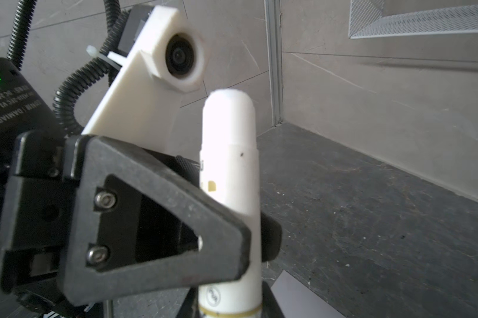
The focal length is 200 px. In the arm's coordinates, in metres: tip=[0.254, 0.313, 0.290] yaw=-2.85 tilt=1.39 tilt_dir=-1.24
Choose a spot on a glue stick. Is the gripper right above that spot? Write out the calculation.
Glue stick: at (230, 171)
Spot straight below the gripper: (229, 290)
Gap right in the picture ≈ 0.010 m
Gap up in the picture ≈ 0.016 m
Picture right, in the arm's axes = (cos(yaw), sin(yaw)) = (cos(-2.85), sin(-2.85)) = (-0.958, -0.287)
Picture up, in the arm's axes = (-sin(yaw), cos(yaw)) = (0.287, -0.958)
Move = gap right × picture right + gap up × picture up = 0.010 × (-0.958, -0.287) + 0.016 × (0.287, -0.958) = (-0.005, -0.018) m
New position = tip + move = (0.254, 0.313) + (-0.005, -0.018) = (0.249, 0.295) m
Length of the move = √((-0.005)² + (-0.018)²) = 0.019 m
Lined up (within 0.02 m)? 0.019 < 0.02, so yes
